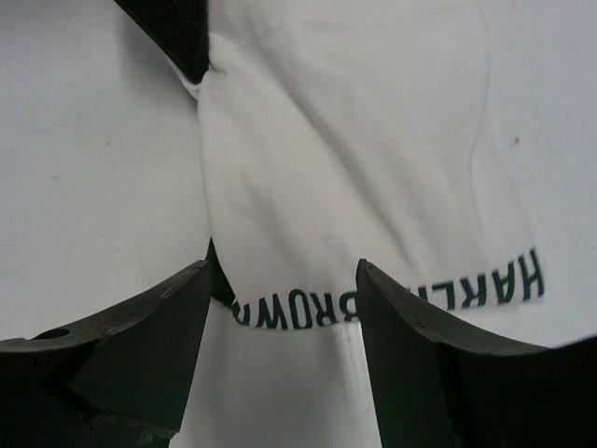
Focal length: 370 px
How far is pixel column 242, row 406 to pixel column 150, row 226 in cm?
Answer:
13.5
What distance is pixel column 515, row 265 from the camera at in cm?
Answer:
21.7
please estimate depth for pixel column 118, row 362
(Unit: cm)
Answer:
7.4
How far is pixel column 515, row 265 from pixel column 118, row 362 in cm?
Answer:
21.9
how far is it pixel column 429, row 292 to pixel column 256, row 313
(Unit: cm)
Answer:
10.5
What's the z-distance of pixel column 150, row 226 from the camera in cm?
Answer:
25.4
